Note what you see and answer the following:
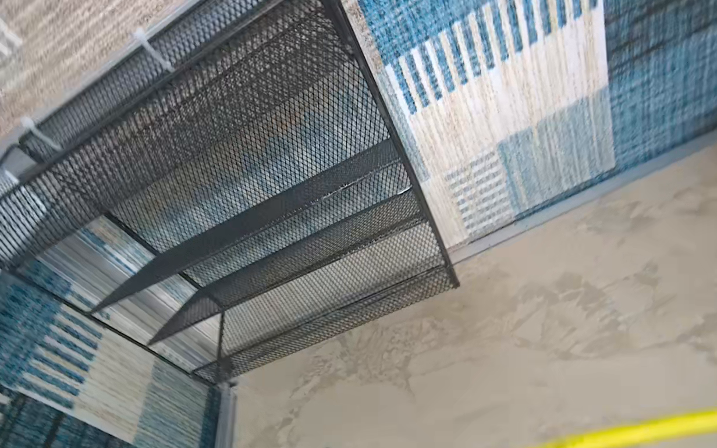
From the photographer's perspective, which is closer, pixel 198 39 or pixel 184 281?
pixel 198 39

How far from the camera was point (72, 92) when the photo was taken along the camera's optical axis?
0.346 m

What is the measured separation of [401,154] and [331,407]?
0.298 m

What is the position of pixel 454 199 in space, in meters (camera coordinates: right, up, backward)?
(0.124, 0.028, -0.528)

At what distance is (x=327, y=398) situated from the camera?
48.1 cm

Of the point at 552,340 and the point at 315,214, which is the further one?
the point at 315,214

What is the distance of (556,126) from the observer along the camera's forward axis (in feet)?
1.604

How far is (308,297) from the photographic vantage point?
553 millimetres

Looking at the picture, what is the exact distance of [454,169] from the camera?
19.78 inches

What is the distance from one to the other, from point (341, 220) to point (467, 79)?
203mm

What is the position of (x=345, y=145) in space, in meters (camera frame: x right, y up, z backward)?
(-0.017, 0.084, -0.465)

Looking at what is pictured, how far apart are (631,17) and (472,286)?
0.308 metres

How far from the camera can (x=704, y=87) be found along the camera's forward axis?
1.596 ft

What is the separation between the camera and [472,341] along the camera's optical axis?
1.465 ft

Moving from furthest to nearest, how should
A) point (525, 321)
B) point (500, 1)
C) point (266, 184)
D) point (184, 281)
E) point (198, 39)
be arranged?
point (184, 281) > point (266, 184) > point (525, 321) > point (500, 1) > point (198, 39)

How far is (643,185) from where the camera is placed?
481 mm

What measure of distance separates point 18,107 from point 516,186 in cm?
56.6
